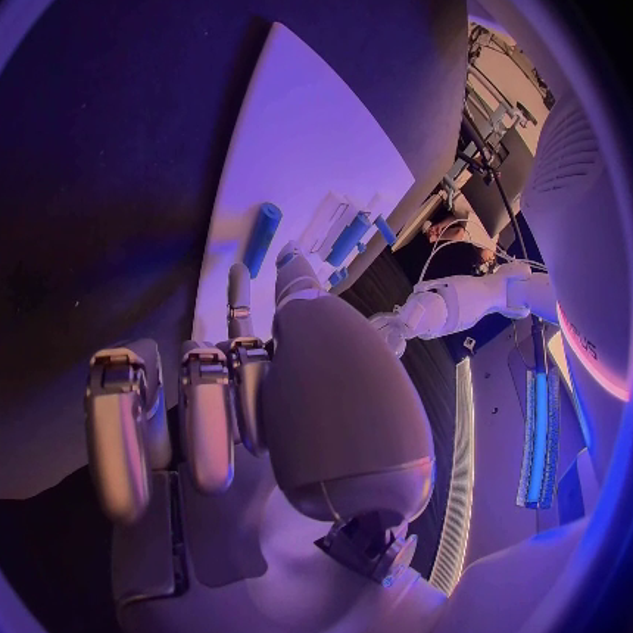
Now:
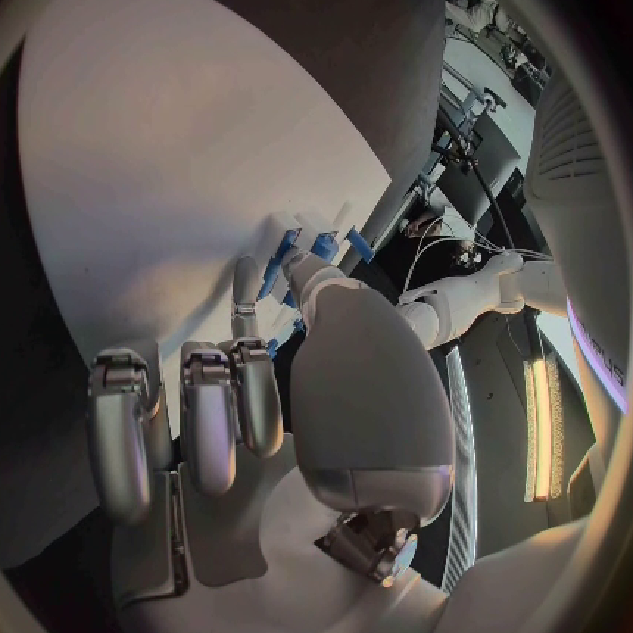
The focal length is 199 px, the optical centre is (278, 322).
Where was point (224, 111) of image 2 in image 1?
[323, 125]
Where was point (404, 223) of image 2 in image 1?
[426, 224]
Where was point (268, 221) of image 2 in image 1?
[327, 195]
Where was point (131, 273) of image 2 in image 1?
[255, 203]
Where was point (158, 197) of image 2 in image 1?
[283, 163]
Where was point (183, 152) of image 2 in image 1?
[301, 143]
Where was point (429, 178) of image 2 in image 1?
[454, 184]
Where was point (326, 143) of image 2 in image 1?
[369, 149]
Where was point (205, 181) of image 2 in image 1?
[305, 161]
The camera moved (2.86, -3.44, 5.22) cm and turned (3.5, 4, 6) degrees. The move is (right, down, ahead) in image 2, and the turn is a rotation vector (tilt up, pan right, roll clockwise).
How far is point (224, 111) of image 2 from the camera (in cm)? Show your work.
Match in image 1: (323, 125)
Lens distortion: too large to triangulate
Depth ≈ 5.1 cm
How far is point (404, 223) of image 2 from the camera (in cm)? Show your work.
Match in image 1: (426, 224)
Lens distortion: too large to triangulate
Depth ≈ 156.8 cm
